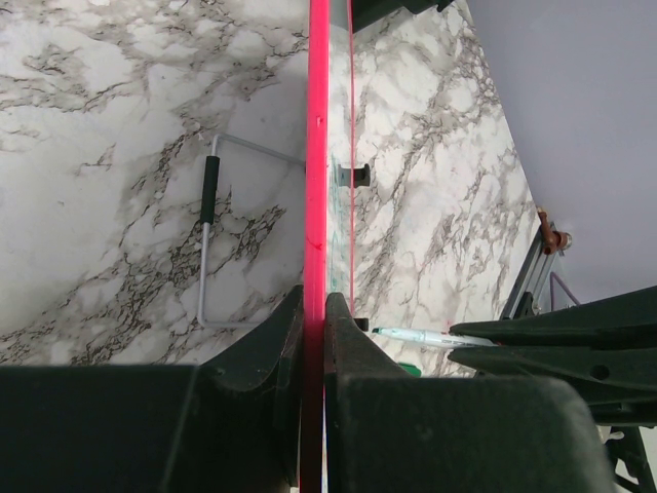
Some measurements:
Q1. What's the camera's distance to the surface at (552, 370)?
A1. 0.224m

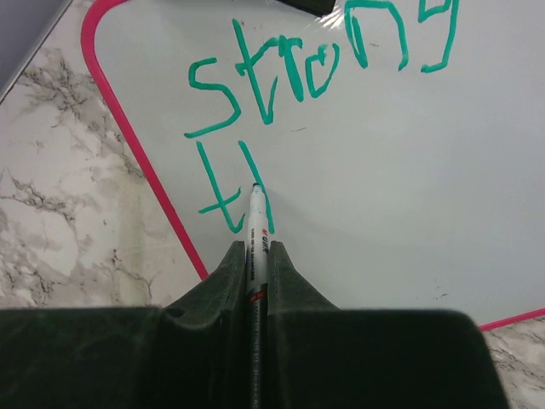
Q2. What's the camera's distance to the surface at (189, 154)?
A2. 0.180m

